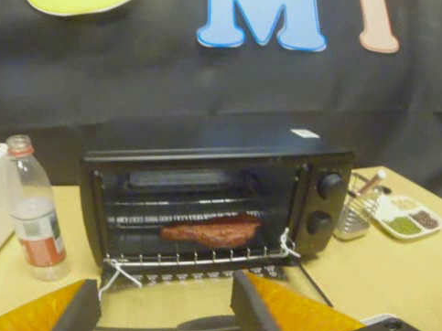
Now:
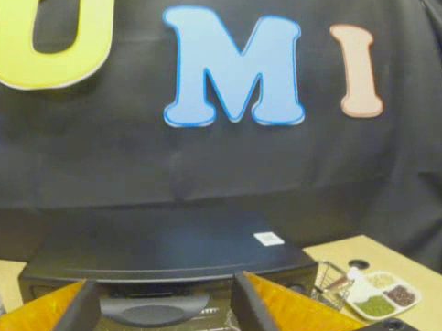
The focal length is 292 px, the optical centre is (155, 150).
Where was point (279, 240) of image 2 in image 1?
[314, 135]
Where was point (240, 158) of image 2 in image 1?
[268, 80]
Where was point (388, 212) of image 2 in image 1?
[407, 147]
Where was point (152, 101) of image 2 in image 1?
[185, 26]
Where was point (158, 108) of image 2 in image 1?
[191, 30]
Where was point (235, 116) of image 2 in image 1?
[262, 40]
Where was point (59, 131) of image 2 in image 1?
[99, 53]
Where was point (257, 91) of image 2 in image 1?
[282, 20]
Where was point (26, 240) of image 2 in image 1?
[69, 157]
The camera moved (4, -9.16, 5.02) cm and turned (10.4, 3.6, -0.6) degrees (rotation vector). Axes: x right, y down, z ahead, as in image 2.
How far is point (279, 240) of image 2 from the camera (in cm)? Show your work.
Match in image 1: (314, 135)
Lens distortion: too large to triangulate
Depth by eye ≈ 36.1 cm
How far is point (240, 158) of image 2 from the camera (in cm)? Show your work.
Match in image 1: (268, 80)
Lens distortion: too large to triangulate
Depth by eye ≈ 66.1 cm
